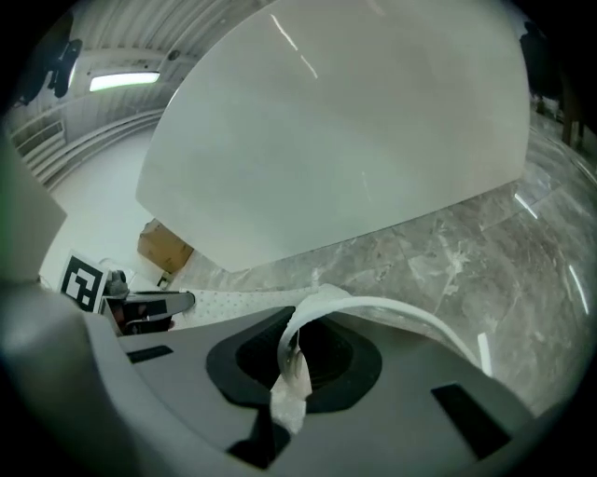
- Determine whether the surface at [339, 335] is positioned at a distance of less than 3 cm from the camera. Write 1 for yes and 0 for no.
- 0
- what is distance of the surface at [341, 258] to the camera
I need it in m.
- The camera is 0.399 m from the surface at [341, 258].
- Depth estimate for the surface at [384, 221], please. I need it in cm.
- It's roughly 35.8 cm from the lens.
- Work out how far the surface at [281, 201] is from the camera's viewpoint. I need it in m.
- 0.348 m or so.
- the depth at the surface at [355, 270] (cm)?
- Roughly 34.9 cm.
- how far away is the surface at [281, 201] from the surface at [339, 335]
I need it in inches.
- roughly 12.9 in
